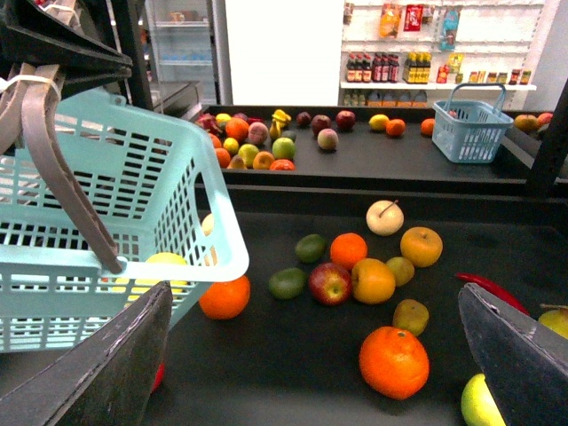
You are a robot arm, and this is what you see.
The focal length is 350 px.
> Give the depth of the black shelf seen at (267,356) relative to the camera.
approx. 22.3 inches
> between the spot at (382,140) and the spot at (465,268) which is further from camera
the spot at (382,140)
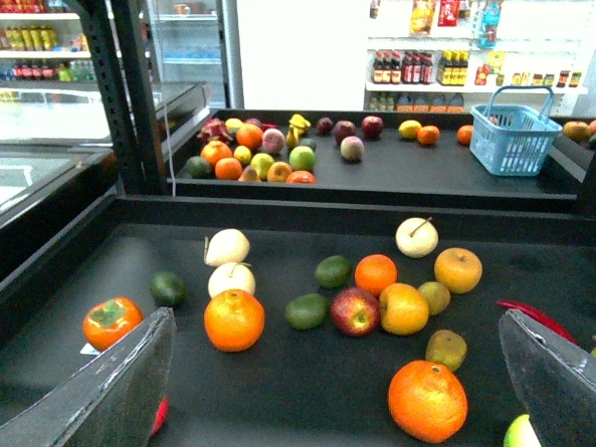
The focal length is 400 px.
> Give the depth of the spot at (372,128) relative to the camera.
approx. 60.9 inches
> between the blue basket seen at (513,140) and the spot at (11,291) which is further from camera
the blue basket seen at (513,140)
